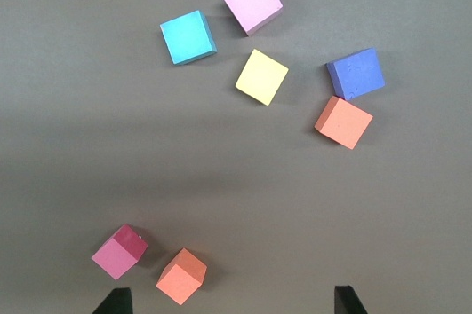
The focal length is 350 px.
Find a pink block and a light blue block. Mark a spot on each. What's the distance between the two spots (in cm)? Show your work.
Pink block: at (253, 3), depth ≈ 48.1 cm
Light blue block: at (187, 34), depth ≈ 49.8 cm
Gap across the image ≈ 10.4 cm
Depth gap = 49.8 - 48.1 = 1.7 cm
Total distance = sqrt(gap across the image^2 + depth gap^2) = sqrt(10.4^2 + 1.7^2) = 10.5 cm
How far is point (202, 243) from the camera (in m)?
0.649
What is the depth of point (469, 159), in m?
0.586
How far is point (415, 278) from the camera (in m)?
0.650
